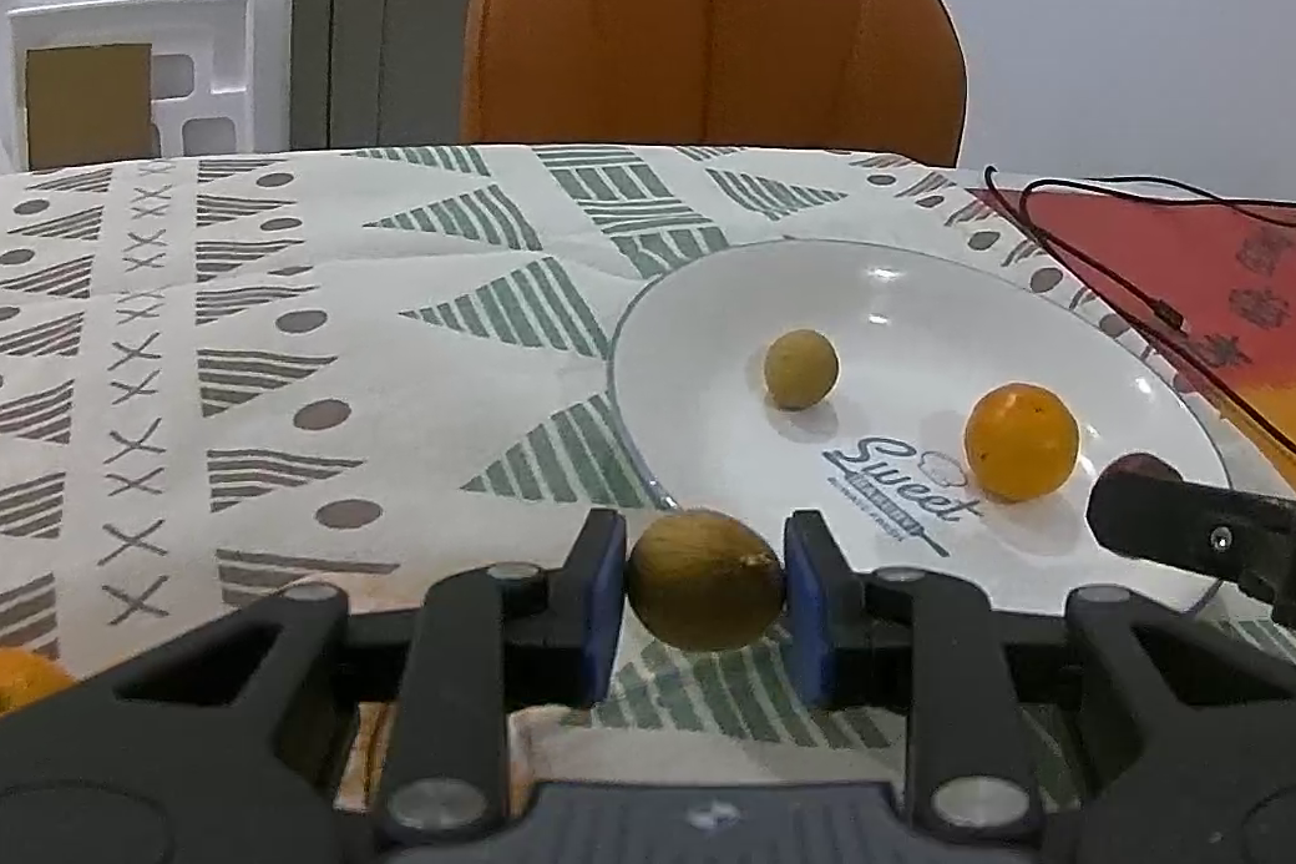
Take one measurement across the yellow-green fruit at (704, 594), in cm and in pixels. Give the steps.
Physical size ~ 2.1 cm
Edges: (704, 510), (704, 651)
Size in the image = 651 - 510 = 141 px
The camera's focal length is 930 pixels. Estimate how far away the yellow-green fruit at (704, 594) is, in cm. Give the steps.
Distance = focal length * physical size / size in the image = 930 * 2.1 / 141 = 13.9 cm
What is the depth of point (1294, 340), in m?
0.478
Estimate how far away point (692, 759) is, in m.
0.196
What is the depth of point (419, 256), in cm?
36.5
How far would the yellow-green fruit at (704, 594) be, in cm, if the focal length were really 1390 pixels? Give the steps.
Distance = focal length * physical size / size in the image = 1390 * 2.1 / 141 = 20.7 cm
